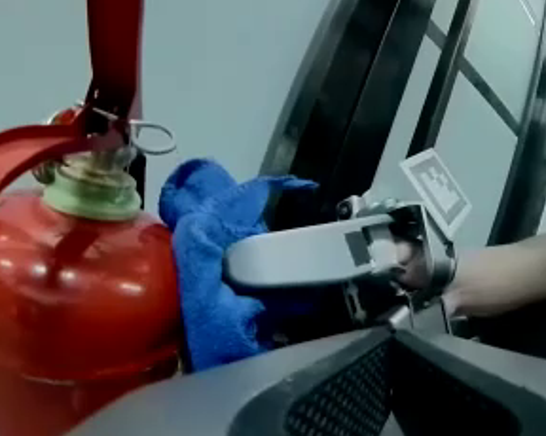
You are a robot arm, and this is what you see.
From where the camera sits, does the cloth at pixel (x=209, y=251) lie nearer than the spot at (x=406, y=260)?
yes

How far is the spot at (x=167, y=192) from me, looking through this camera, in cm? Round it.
17 cm

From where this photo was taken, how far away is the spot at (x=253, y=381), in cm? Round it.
8 cm

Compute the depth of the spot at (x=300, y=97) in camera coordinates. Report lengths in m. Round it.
0.38 m

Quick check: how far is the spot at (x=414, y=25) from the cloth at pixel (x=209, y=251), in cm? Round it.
59 cm

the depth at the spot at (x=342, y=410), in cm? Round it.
8 cm

